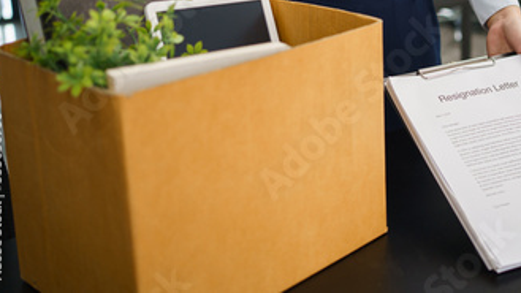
Let me know the depth of the tablet near (219, 19). (Unit: feet) A rough figure will do. Number only.
Answer: 5
